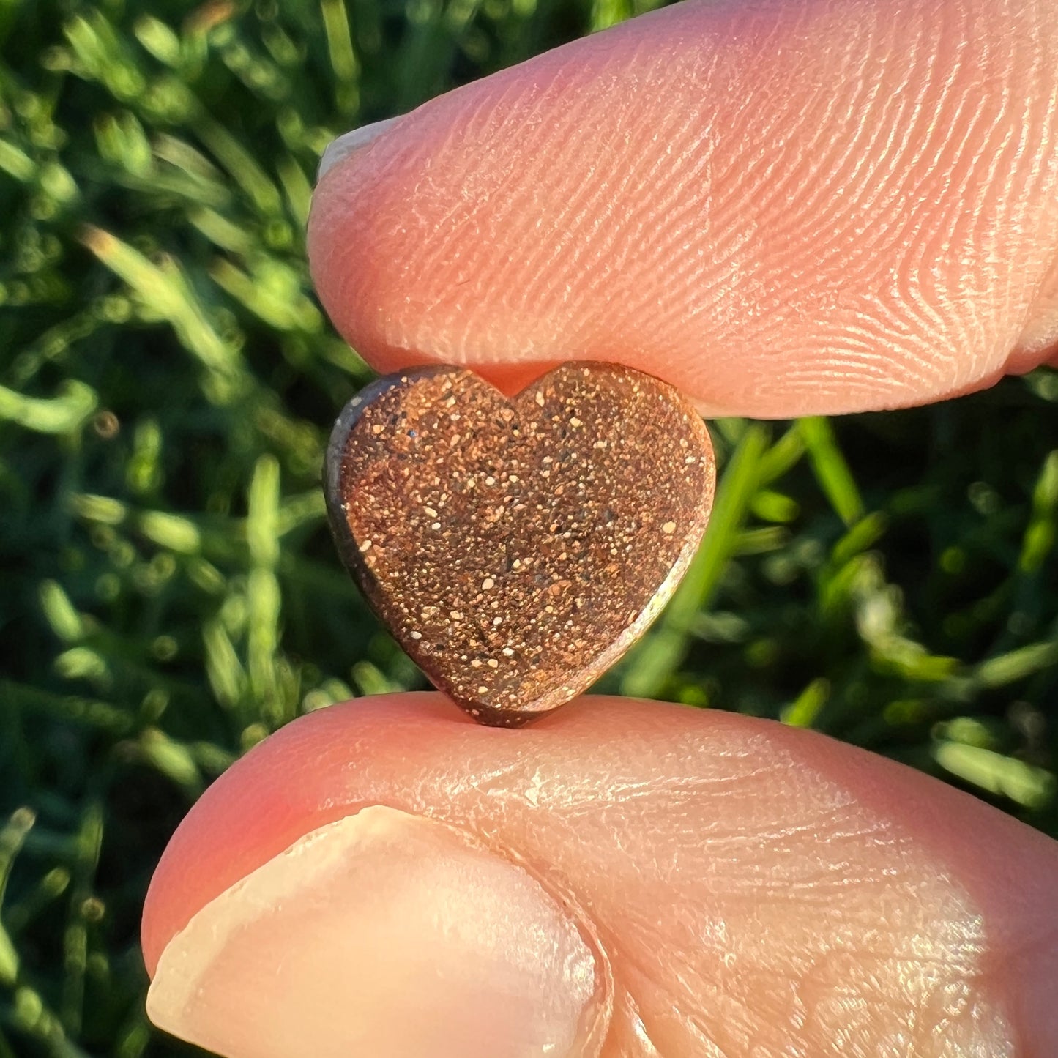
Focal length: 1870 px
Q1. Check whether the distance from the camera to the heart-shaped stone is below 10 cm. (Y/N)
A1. Y

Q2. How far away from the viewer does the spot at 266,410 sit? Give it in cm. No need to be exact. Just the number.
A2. 7

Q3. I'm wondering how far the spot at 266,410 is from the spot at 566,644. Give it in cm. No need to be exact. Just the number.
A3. 2

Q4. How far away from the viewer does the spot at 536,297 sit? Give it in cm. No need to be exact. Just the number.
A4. 6

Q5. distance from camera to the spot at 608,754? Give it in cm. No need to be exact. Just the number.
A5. 6

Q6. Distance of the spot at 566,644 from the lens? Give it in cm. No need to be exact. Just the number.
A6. 6

